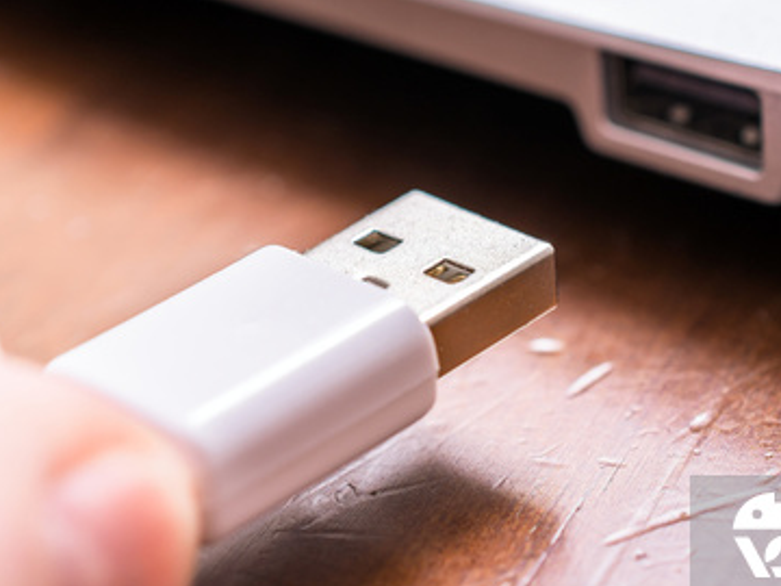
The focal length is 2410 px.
How broad is the white usb connector? Answer in a sentence. Answer: My estimate is 1.4 cm.
Give me the longest visible dimension of the usb port. Tell me briefly. Answer: close to 1.2 cm
How far is the white usb connector @ (317,348) from the usb port @ (686,109)? Answer in a sentence. Answer: They're about 4.8 cm apart.
